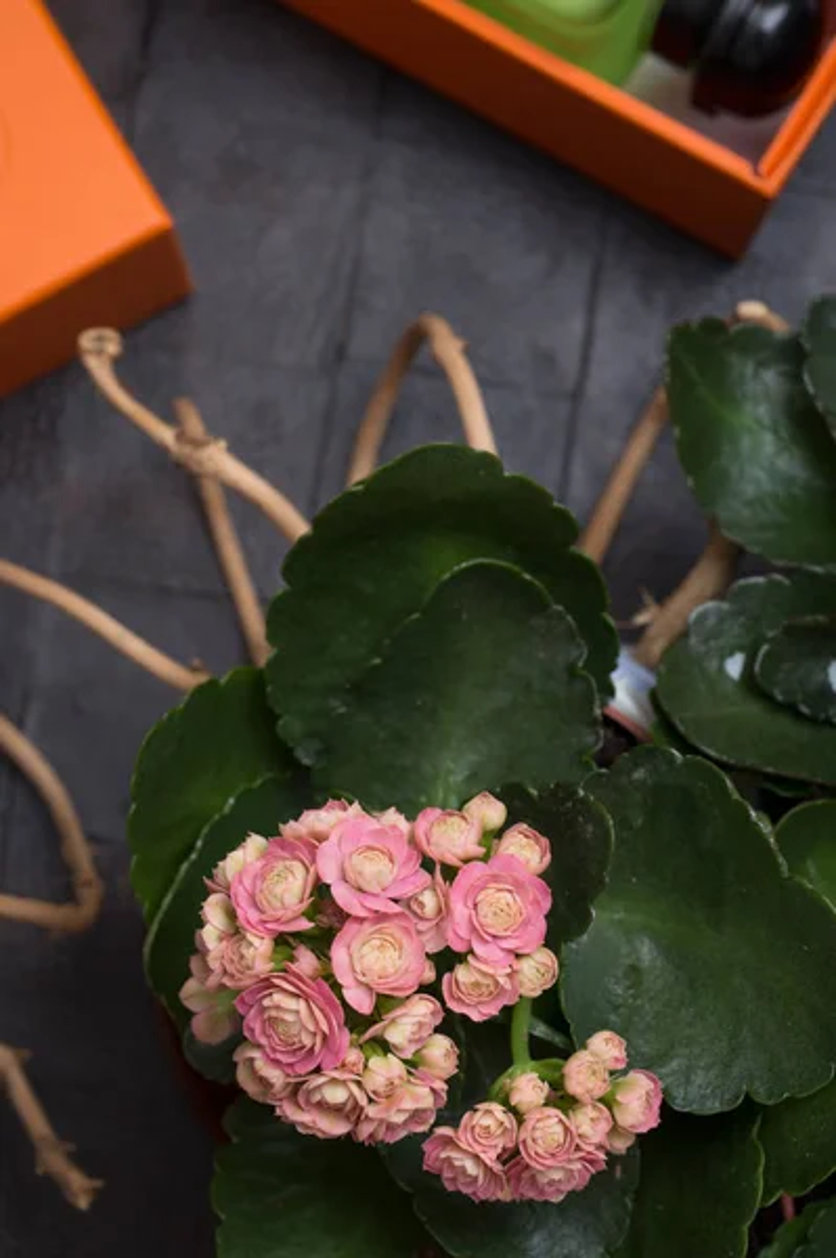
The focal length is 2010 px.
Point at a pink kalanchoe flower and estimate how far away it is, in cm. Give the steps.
Pixel: (497, 911)
Edge pixels: (476, 955), (520, 862)
Span in the image = √((520 - 476)² + (955 - 862)²) = 103 px
True span ≈ 1.5 cm
Distance from the camera = focal length · true span / span in the image = 2010 · 1.5 / 103 = 29.3 cm
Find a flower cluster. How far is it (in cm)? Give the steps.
Pixel: (369, 1009)
Edge pixels: (231, 854), (604, 1156)
Span in the image = √((604 - 231)² + (1156 - 854)²) = 480 px
True span ≈ 7.0 cm
Distance from the camera = focal length · true span / span in the image = 2010 · 7.0 / 480 = 29.3 cm
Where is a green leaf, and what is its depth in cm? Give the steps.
Pixel: (405, 569)
Edge pixels: (271, 640), (564, 510)
Span in the image = √((564 - 271)² + (640 - 510)²) = 321 px
True span ≈ 5.5 cm
Distance from the camera = focal length · true span / span in the image = 2010 · 5.5 / 321 = 34.4 cm
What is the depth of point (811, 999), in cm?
31.5
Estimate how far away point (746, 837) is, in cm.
32.1
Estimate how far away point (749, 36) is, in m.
0.485
